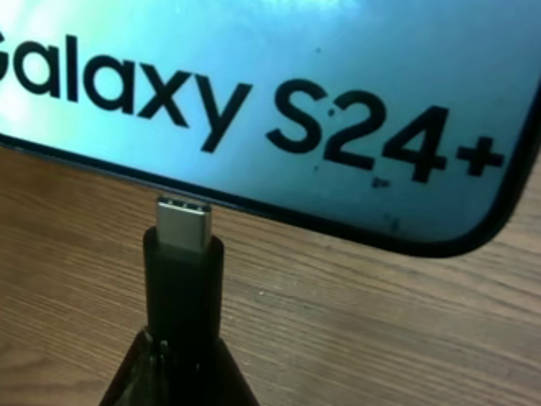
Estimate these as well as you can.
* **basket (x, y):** basket not visible
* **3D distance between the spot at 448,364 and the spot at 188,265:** 28 cm
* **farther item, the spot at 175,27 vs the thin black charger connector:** the thin black charger connector
